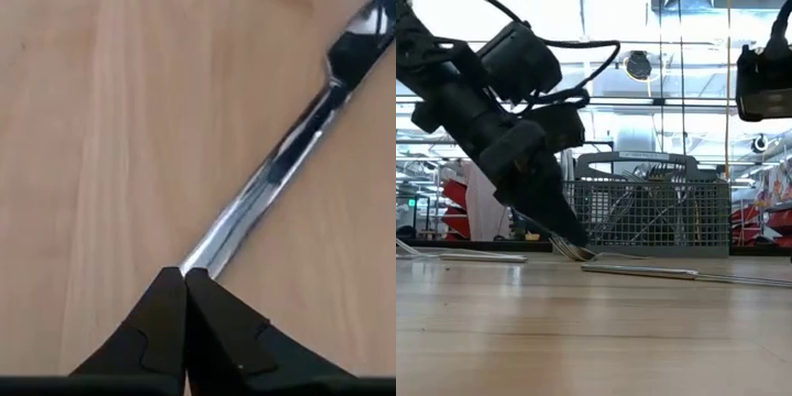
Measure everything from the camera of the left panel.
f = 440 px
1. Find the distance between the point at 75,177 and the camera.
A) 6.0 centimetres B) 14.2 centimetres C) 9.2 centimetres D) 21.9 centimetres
B
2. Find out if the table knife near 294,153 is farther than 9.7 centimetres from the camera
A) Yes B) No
A
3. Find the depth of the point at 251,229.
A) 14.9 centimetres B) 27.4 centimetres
A
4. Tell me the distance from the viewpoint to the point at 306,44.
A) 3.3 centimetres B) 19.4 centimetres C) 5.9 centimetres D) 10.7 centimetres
B
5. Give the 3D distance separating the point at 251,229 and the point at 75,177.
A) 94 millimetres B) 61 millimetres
B
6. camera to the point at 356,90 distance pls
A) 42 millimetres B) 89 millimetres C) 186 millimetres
C
